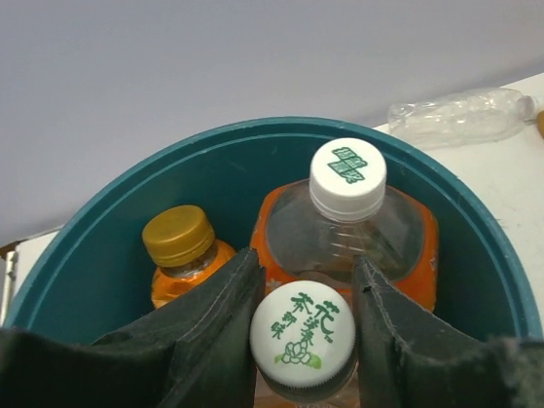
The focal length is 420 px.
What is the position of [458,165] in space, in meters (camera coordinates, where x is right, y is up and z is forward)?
(0.244, 0.051, 0.526)

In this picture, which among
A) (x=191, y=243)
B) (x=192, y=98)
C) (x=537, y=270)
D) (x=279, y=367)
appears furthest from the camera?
(x=192, y=98)

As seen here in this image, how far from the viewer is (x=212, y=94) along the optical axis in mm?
505

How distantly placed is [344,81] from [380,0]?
10.6 centimetres

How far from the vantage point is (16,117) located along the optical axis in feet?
1.554

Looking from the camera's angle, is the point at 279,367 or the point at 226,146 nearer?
the point at 279,367

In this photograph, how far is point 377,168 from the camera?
6.43 inches

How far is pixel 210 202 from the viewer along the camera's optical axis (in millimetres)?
279

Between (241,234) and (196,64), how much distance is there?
0.812 feet

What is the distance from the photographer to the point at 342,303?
0.110 metres

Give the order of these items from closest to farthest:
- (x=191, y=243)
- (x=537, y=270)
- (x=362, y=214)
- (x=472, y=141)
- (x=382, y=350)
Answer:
1. (x=382, y=350)
2. (x=362, y=214)
3. (x=191, y=243)
4. (x=537, y=270)
5. (x=472, y=141)

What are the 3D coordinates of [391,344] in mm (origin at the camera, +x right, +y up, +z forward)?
(21, -24, 70)

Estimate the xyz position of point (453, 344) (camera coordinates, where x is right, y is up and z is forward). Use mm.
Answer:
(31, -24, 68)

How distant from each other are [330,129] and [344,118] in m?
0.354

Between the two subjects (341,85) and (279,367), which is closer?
(279,367)

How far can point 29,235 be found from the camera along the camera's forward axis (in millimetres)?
623

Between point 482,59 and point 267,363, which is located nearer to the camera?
point 267,363

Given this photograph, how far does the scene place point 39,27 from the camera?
408 millimetres

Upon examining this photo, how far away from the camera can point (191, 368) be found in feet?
0.225

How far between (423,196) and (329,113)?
36.6 centimetres

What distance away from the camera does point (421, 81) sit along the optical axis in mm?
558

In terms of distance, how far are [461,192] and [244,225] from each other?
0.151 meters

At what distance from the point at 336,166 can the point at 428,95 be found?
0.481 m
